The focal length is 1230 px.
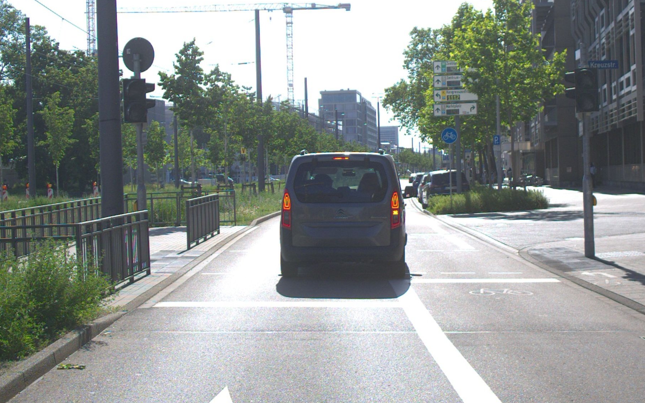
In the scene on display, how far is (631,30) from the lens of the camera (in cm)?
6006

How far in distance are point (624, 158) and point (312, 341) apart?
215ft

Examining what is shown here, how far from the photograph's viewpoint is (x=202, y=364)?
9.88 meters

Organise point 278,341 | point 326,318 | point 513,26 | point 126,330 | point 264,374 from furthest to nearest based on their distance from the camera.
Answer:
point 513,26 → point 326,318 → point 126,330 → point 278,341 → point 264,374

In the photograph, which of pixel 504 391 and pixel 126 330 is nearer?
pixel 504 391

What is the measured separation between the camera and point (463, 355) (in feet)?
34.3

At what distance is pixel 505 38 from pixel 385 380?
38.1 metres

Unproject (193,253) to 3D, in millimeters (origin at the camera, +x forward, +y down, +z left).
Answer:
(22566, 954, 2381)

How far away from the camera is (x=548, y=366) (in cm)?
979

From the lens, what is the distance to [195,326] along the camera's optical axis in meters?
12.3

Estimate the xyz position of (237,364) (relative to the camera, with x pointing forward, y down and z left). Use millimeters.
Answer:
(9940, 1307, 689)

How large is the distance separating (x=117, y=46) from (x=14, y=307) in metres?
8.05

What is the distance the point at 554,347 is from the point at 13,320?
15.3ft

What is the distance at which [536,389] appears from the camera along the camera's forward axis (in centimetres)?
865

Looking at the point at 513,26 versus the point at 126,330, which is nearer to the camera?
the point at 126,330

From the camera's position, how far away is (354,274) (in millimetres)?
18463

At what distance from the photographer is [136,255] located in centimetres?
1635

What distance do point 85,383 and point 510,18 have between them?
38.5 meters

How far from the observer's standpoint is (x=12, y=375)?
898 centimetres

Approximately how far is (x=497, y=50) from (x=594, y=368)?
122 feet

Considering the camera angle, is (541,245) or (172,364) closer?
(172,364)

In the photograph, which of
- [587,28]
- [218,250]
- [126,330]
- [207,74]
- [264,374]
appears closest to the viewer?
[264,374]

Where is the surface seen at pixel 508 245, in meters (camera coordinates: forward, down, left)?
(24.96, 0.88, -3.78)
